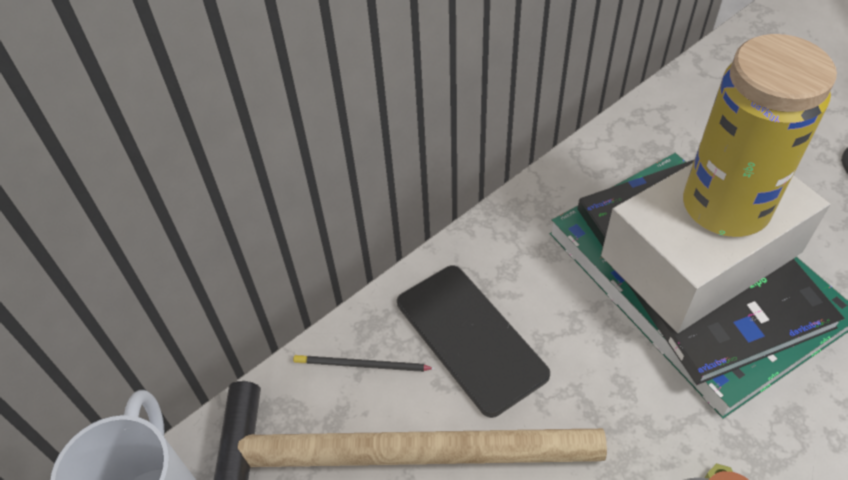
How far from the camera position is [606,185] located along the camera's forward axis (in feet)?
2.589

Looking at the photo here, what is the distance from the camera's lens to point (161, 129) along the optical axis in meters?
0.651

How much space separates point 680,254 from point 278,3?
388 millimetres

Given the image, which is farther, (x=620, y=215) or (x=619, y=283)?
(x=619, y=283)

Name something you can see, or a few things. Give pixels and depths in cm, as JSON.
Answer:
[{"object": "mug", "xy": [122, 448], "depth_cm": 58.0}, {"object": "phone", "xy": [473, 340], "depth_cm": 67.7}]

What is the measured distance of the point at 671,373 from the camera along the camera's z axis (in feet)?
2.164

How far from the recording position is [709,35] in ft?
3.034

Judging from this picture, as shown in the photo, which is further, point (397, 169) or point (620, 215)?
point (397, 169)

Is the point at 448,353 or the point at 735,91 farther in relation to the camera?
the point at 448,353

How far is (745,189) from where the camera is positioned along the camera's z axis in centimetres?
56.4

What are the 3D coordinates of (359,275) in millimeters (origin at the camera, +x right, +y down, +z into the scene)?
(-83, 46, 1010)

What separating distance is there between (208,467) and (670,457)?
0.367 metres

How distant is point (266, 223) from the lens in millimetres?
818

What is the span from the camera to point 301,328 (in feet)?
3.248

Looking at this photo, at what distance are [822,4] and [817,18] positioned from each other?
0.030 m

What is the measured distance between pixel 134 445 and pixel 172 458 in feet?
0.198

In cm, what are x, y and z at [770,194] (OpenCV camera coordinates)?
(25.2, -3.3, 56.8)

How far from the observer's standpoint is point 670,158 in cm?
77.8
